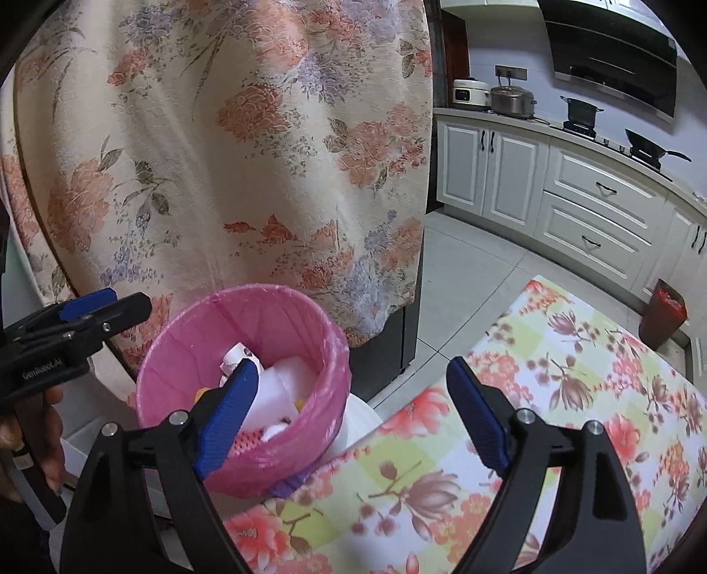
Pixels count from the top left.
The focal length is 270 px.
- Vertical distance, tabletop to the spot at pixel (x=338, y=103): 0.269 m
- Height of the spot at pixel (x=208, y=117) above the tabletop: 0.291 m
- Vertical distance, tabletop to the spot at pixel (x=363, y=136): 0.210 m
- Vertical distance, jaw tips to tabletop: 0.162 m
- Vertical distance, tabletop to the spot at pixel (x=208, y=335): 0.029 m
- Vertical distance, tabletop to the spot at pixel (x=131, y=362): 0.070 m
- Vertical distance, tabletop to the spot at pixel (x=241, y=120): 0.274 m
